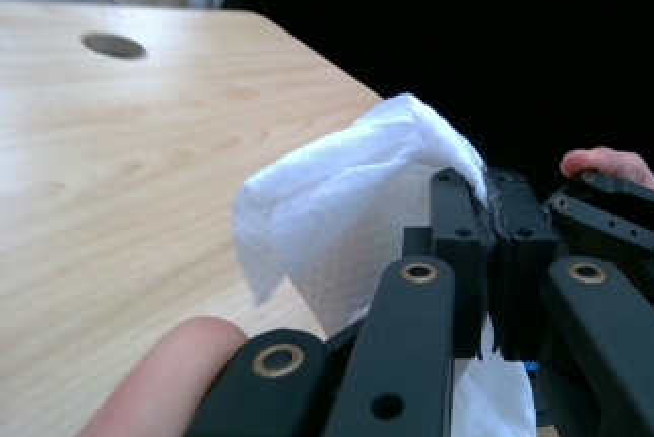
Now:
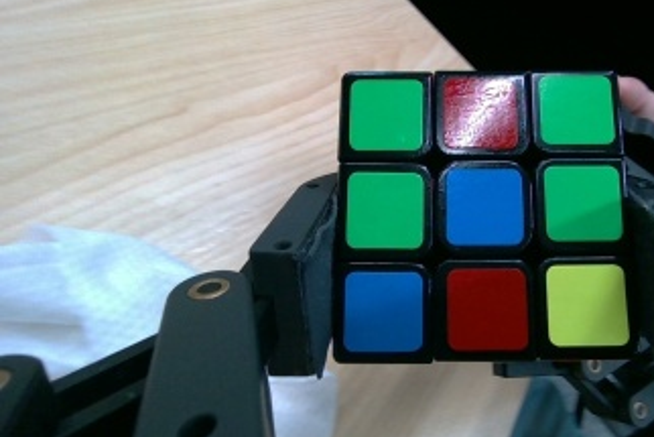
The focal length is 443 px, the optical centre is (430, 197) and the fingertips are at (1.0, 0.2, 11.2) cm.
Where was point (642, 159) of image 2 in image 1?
[626, 212]
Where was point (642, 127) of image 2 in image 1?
[620, 186]
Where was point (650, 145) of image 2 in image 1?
[632, 199]
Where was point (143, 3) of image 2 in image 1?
[191, 166]
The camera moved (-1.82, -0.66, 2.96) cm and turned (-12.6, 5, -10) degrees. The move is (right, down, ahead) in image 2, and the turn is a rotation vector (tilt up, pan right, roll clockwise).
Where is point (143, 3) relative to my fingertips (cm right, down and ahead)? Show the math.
In image 1: (191, 166)
Lens distortion: small
Without the rotation = (191, 166) rotated by (12.6, -5, 10) degrees = (143, 11)
Parallax in y = 11 - 3 = 8 px, too small to triangulate
Depth ≈ 26.7 cm
Right of the camera ≈ -17.5 cm
Down from the camera ≈ -11.9 cm
Offset = (right, down, depth) - fingertips = (-17.5, -11.9, 26.7) - (1.0, 0.2, 11.2) = (-18.5, -12.1, 15.5) cm
Would the fingertips close on that exact spot? no
